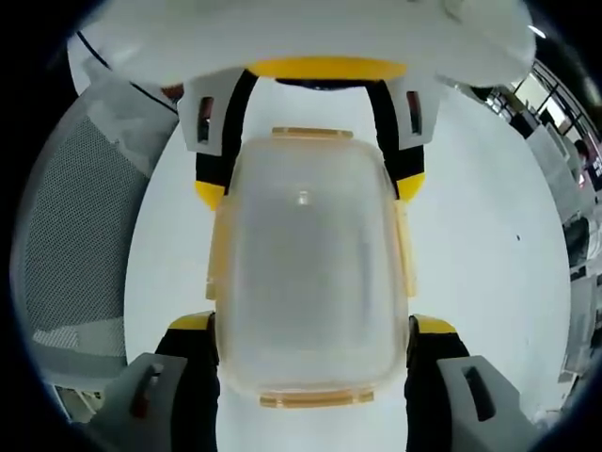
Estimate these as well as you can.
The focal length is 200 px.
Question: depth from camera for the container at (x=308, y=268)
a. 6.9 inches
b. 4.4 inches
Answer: a. 6.9 inches

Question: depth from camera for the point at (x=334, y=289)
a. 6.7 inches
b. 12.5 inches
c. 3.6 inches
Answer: a. 6.7 inches

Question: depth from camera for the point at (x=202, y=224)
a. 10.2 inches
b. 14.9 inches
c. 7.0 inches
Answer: c. 7.0 inches

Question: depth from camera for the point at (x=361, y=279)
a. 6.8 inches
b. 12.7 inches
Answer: a. 6.8 inches

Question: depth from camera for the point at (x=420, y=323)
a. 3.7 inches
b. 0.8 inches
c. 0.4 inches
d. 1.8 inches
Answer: a. 3.7 inches

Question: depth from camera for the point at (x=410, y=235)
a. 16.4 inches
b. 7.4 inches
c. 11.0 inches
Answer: b. 7.4 inches

